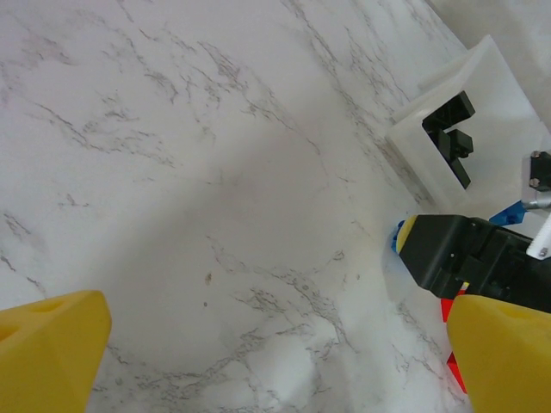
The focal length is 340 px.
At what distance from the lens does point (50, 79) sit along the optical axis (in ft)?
0.646

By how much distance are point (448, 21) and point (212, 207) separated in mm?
510

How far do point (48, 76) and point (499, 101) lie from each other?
45.5 cm

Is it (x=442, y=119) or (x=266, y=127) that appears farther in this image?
(x=442, y=119)

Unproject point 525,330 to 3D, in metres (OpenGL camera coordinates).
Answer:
(0.053, -0.026, -0.070)

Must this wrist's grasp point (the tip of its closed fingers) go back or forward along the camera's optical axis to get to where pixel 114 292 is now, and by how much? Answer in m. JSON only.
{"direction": "forward", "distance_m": 0.094}

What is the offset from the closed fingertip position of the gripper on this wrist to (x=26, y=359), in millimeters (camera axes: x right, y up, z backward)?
(-50, -1, 29)

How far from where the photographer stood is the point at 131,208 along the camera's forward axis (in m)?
0.204

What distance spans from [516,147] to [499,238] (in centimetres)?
21.0

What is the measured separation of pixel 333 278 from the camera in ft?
0.903

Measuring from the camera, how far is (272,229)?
255 mm

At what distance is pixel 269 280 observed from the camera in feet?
0.797

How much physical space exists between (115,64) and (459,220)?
25.5 cm

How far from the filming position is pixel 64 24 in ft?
0.684

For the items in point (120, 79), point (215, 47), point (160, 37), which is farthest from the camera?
point (215, 47)

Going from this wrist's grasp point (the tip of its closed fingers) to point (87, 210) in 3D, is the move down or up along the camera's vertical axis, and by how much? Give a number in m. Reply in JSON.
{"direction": "up", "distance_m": 0.027}

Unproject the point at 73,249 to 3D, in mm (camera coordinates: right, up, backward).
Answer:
(-110, -25, -183)

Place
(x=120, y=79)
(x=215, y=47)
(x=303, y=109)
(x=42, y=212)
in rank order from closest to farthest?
(x=42, y=212) < (x=120, y=79) < (x=215, y=47) < (x=303, y=109)

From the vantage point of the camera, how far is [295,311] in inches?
9.80

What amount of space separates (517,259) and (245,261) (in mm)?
179

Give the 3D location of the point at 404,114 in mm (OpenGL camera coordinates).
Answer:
(138, 97, -357)

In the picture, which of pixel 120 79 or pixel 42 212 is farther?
pixel 120 79

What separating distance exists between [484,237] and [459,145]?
180 millimetres

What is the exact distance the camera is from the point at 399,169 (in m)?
0.357

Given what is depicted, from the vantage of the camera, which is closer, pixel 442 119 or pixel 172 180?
pixel 172 180

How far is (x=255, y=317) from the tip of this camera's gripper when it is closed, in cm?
14.4

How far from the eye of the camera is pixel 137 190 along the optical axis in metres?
0.209
